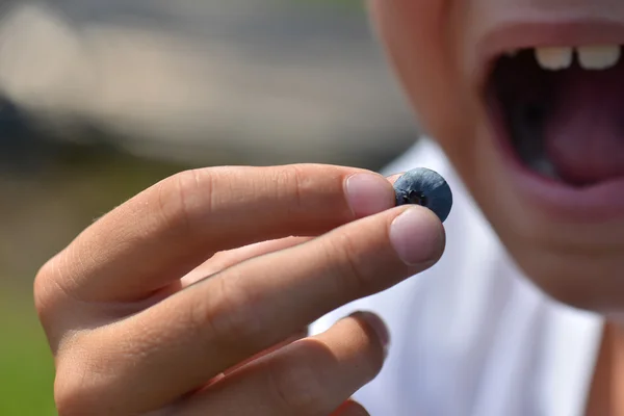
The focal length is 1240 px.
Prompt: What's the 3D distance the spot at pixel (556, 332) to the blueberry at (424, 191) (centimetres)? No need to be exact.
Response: Approximately 14 centimetres.

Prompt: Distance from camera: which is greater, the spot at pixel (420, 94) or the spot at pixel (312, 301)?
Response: It's the spot at pixel (420, 94).

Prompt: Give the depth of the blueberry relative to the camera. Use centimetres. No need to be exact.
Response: Approximately 27 centimetres.

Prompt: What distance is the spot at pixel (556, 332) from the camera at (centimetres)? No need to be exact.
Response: 39 centimetres.

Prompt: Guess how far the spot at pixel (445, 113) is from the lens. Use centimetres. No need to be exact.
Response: Close to 34 centimetres.

